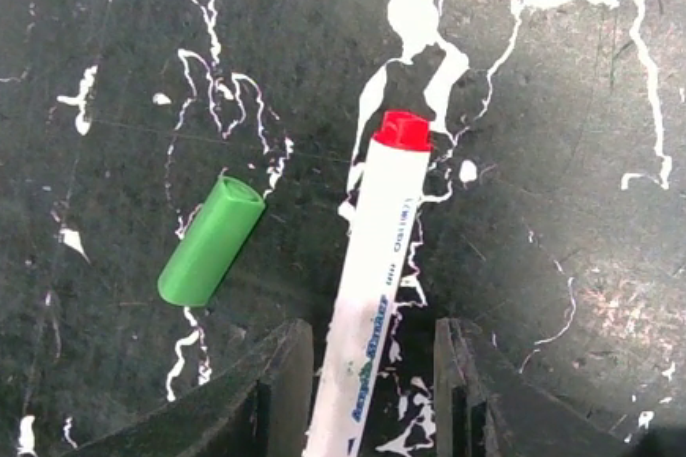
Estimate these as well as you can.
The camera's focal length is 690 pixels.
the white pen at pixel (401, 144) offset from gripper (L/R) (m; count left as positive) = -0.007
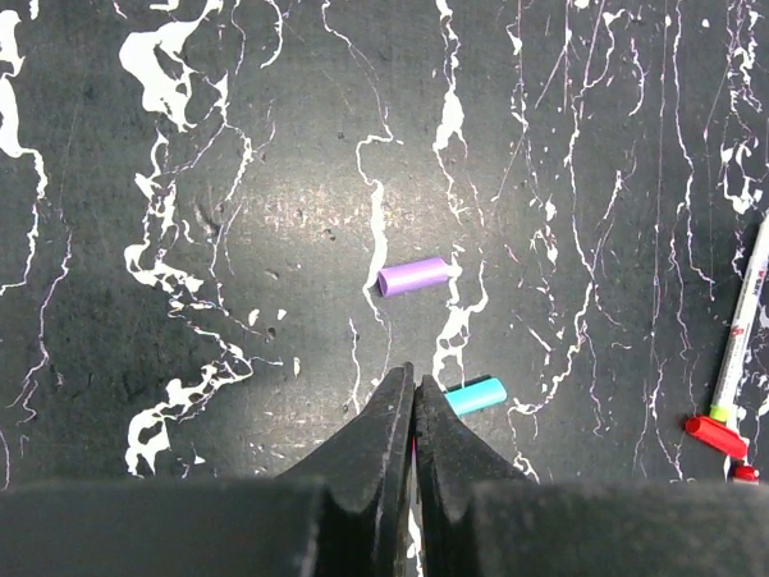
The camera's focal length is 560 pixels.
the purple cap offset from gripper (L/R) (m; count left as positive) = +0.005
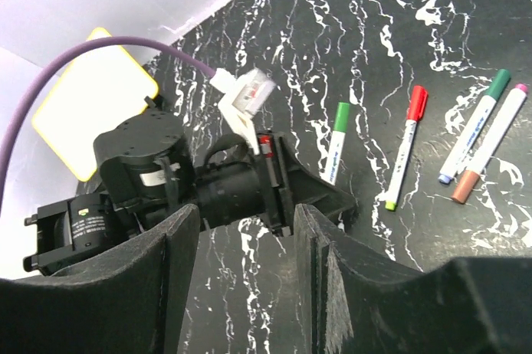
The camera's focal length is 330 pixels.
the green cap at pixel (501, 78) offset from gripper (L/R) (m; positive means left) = -0.240
